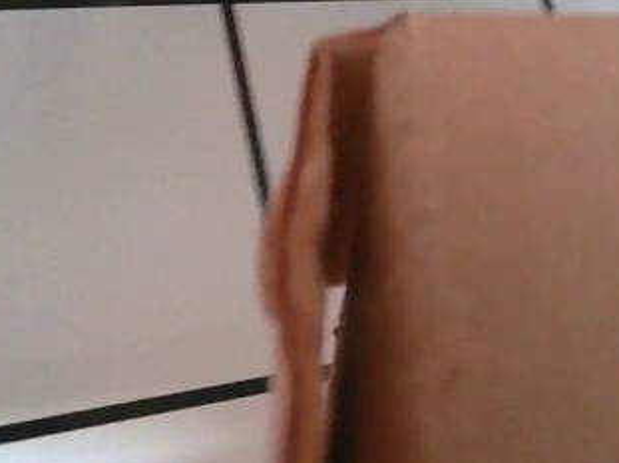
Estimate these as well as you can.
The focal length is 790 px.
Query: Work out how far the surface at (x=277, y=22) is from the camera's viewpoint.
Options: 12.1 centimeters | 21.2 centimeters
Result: 21.2 centimeters
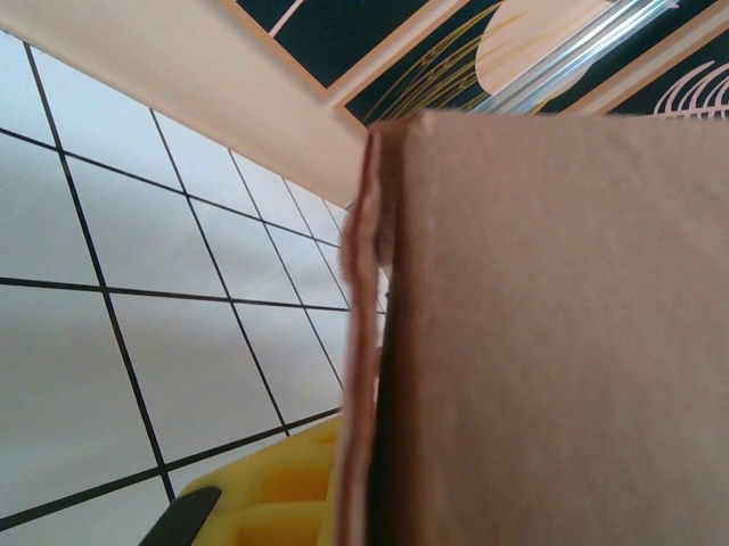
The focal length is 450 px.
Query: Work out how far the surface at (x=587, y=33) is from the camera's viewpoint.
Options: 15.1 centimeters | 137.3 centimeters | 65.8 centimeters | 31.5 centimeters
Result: 65.8 centimeters
